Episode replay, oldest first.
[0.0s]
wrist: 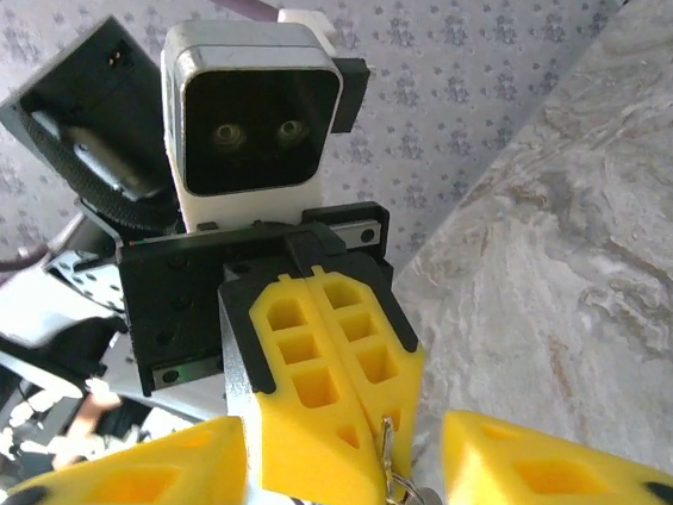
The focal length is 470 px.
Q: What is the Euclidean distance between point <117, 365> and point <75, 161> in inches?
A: 12.3 inches.
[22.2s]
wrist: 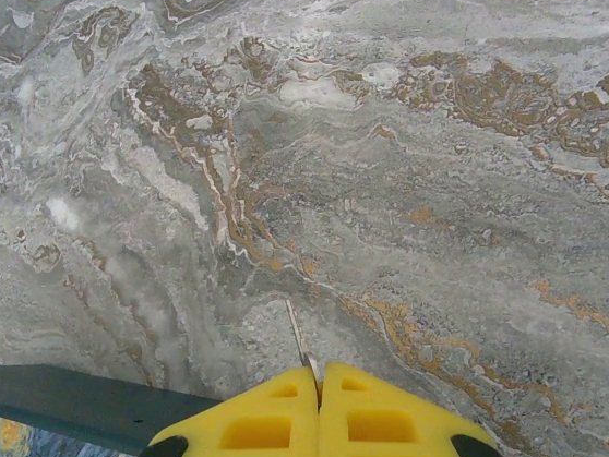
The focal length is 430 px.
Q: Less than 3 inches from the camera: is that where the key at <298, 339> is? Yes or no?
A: No.
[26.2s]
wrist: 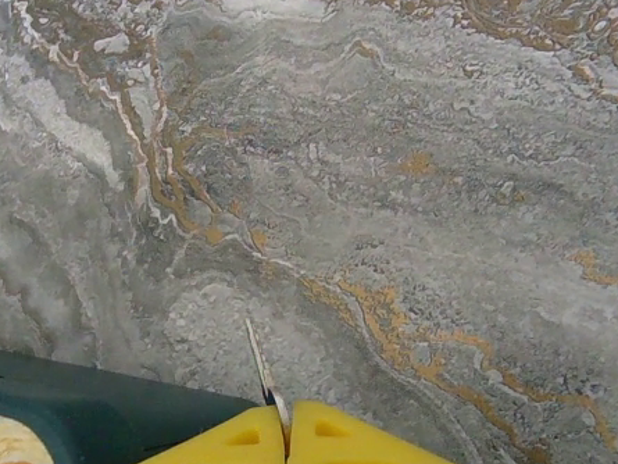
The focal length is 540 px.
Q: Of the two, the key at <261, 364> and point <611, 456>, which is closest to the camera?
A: Point <611, 456>.
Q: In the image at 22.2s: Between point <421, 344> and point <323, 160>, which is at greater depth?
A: Point <323, 160>.
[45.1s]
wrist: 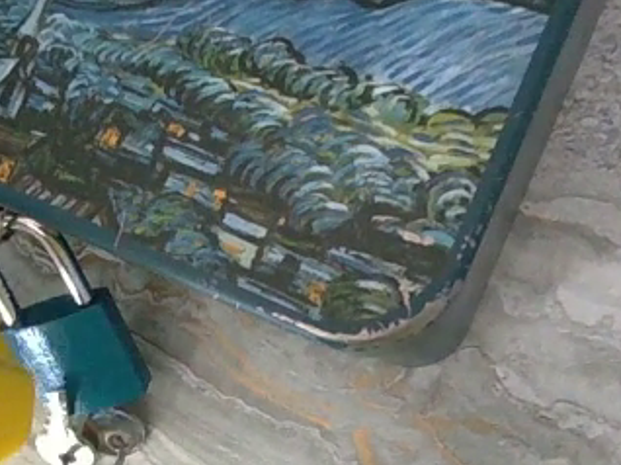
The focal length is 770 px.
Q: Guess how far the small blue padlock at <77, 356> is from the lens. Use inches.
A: 6.4 inches.
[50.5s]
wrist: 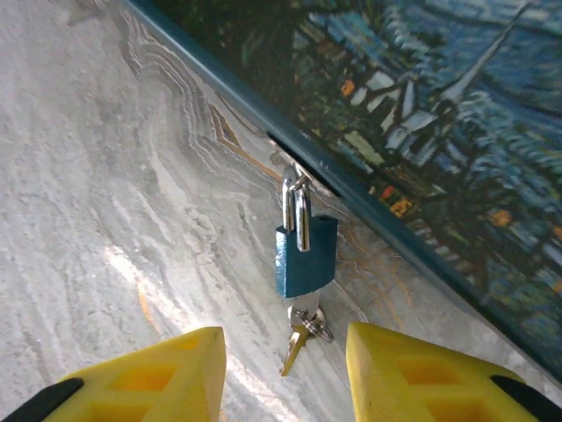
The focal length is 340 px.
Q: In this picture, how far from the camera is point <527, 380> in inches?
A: 5.0 inches.
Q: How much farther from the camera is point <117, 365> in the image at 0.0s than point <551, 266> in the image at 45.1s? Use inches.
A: 11.2 inches.
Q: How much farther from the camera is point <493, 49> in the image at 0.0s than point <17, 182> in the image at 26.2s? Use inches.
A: 21.5 inches.
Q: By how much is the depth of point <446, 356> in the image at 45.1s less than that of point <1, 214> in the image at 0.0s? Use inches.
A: 20.5 inches.
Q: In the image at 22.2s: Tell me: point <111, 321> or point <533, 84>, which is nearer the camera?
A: Point <533, 84>.
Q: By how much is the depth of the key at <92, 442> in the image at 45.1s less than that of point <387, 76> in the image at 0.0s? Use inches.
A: 21.6 inches.
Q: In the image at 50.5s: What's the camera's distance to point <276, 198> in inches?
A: 5.5 inches.
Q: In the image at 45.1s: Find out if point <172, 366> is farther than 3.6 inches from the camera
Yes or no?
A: Yes.
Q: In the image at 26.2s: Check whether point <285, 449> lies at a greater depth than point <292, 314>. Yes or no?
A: No.
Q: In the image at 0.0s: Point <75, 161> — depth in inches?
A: 7.6 inches.
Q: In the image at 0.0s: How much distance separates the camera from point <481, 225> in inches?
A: 26.3 inches.
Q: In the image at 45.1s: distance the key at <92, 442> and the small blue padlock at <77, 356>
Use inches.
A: 1.0 inches.
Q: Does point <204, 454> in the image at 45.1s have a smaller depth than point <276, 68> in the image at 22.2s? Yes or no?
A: Yes.
